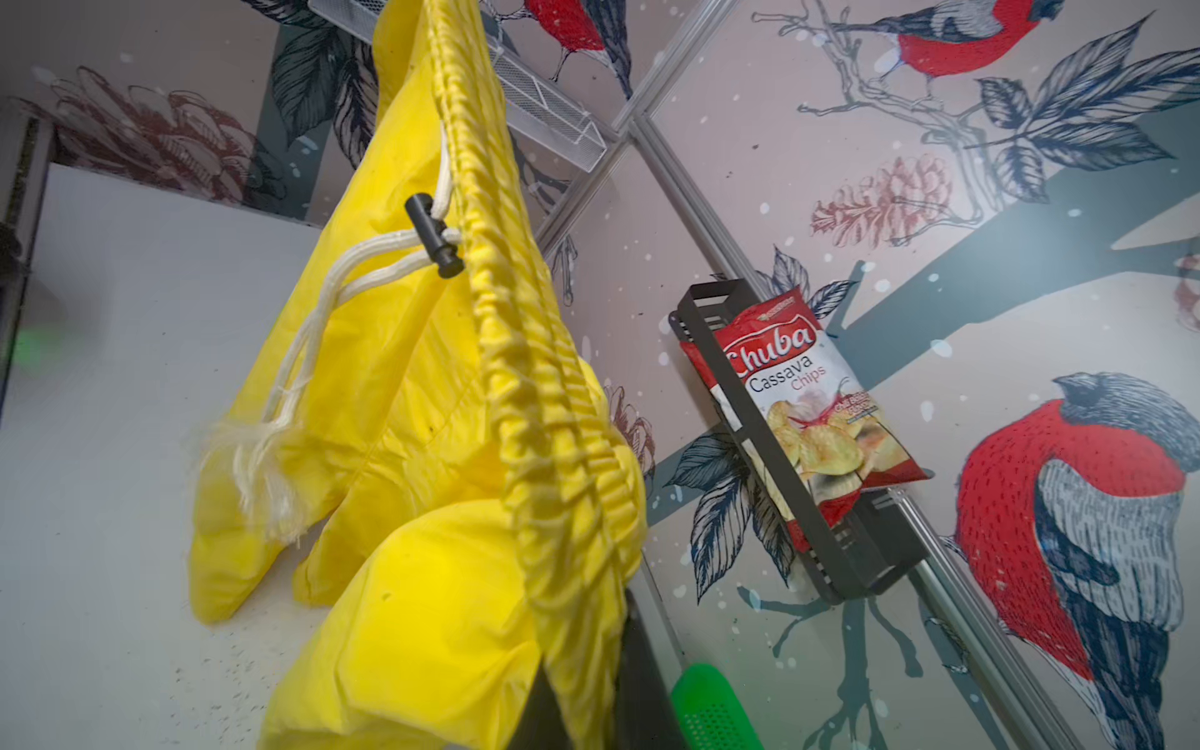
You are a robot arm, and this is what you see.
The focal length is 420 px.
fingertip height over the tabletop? About 468 millimetres.
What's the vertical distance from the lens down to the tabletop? About 549 millimetres.
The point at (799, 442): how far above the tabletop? About 376 millimetres.
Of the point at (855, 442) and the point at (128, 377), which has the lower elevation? The point at (128, 377).
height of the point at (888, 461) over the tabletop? About 438 millimetres.
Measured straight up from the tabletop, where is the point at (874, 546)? About 368 millimetres.
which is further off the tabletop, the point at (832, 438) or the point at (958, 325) The point at (958, 325).
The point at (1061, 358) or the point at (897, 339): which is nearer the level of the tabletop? The point at (897, 339).
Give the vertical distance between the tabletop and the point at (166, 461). About 0 millimetres.
